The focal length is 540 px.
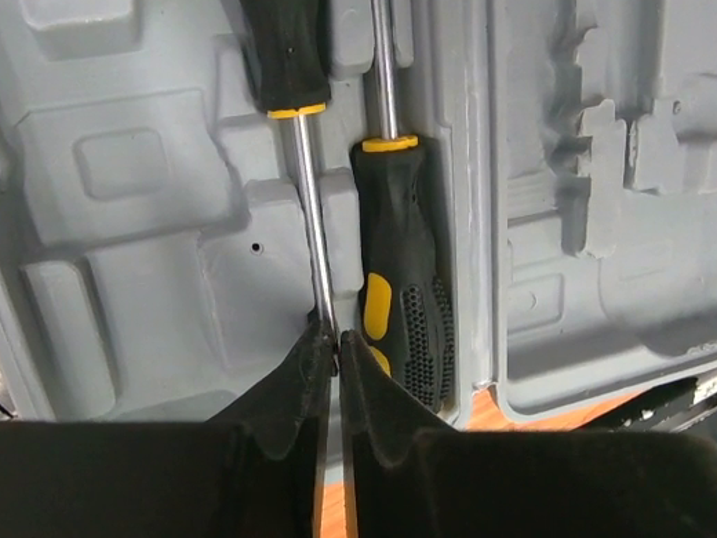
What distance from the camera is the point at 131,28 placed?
11.6 cm

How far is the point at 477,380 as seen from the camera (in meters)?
0.163

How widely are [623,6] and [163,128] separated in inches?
5.23

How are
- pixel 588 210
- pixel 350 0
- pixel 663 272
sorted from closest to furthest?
pixel 350 0 < pixel 588 210 < pixel 663 272

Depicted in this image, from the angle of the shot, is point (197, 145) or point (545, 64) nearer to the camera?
point (197, 145)

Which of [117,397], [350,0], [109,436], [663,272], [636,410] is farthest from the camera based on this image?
[636,410]

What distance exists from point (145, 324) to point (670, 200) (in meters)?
0.176

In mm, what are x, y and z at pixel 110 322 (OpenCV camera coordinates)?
(-65, 14, 137)

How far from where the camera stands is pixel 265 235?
13.7cm

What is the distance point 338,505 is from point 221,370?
81mm

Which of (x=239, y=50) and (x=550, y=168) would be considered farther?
(x=550, y=168)

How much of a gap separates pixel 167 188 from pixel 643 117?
13.8cm

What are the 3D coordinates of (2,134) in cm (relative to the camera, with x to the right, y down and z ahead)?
(-8.1, -3.0, 11.7)

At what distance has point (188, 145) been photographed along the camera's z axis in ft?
0.438

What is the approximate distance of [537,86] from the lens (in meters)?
0.158

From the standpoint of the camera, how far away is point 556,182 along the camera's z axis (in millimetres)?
170

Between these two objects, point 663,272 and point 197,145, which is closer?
point 197,145

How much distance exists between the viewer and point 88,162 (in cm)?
12.7

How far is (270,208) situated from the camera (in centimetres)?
13.6

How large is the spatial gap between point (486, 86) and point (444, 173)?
2.4cm

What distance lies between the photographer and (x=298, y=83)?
0.123 metres

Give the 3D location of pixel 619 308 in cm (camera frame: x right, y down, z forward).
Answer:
(9.4, 1.4, 19.8)

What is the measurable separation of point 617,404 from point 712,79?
0.415ft
